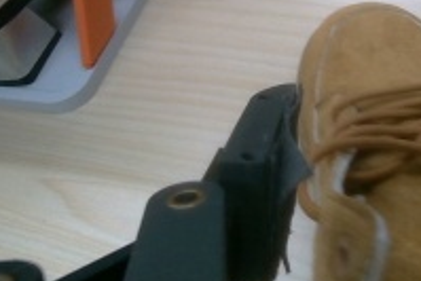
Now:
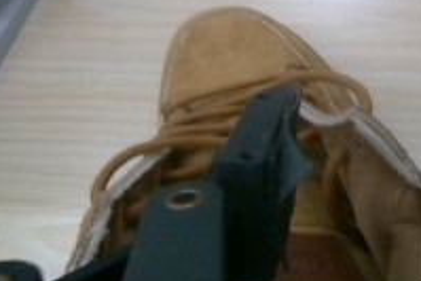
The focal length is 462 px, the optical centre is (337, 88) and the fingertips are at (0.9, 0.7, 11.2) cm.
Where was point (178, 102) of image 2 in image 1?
[346, 99]
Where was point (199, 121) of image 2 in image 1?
[372, 121]
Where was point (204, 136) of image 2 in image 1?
[386, 138]
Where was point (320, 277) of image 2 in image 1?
out of view
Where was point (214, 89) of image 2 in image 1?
[383, 89]
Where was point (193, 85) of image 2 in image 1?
[355, 82]
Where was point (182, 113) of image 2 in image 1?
[354, 111]
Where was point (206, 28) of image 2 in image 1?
[357, 23]
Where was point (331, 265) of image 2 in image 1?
out of view
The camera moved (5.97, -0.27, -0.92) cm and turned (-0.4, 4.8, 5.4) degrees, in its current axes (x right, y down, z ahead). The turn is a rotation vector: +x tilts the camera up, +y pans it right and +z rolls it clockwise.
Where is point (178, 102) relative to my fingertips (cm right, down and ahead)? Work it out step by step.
Same point in image 1: (346, 99)
Lens distortion: small
Without the rotation = (346, 99) rotated by (0.4, -4.8, -5.4) degrees = (308, 97)
Parallax in x = 308 - 178 = 130 px
Pixels from centre = 308 - 337 = -29 px
Depth = (focal length × move right - pixels from centre × move ahead) / parallax = (462 × 5.97 - (-29) × (-0.92)) / 130 = (2758.14 - 26.68) / 130 = 2731.46 / 130 = 21.0 cm
Right of the camera = (x - centre x) × depth / focal length = (178 - 337) × 21.0 / 462 = -7.2 cm
Down from the camera = (y - centre y) × depth / focal length = (102 - 88) × 21.0 / 462 = 0.6 cm
From the fingertips = (right, down, depth) - fingertips = (-7.2, 0.6, 21.0) - (0.9, 0.7, 11.2) = (-8.1, -0.1, 9.8) cm
If I closed now, would that point be between the fingertips? no
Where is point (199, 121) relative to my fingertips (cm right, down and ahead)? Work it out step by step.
Same point in image 1: (372, 121)
Lens distortion: small
Without the rotation = (372, 121) rotated by (0.4, -4.8, -5.4) degrees = (336, 116)
Parallax in x = 336 - 199 = 137 px
Pixels from centre = 336 - 337 = -1 px
Depth = (focal length × move right - pixels from centre × move ahead) / parallax = (462 × 5.97 - (-1) × (-0.92)) / 137 = (2758.14 - 0.92) / 137 = 2757.22 / 137 = 20.1 cm
Right of the camera = (x - centre x) × depth / focal length = (199 - 337) × 20.1 / 462 = -6.0 cm
Down from the camera = (y - centre y) × depth / focal length = (121 - 88) × 20.1 / 462 = 1.4 cm
From the fingertips = (right, down, depth) - fingertips = (-6.0, 1.4, 20.1) - (0.9, 0.7, 11.2) = (-6.9, 0.7, 8.9) cm
If I closed now, would that point be between the fingertips? no
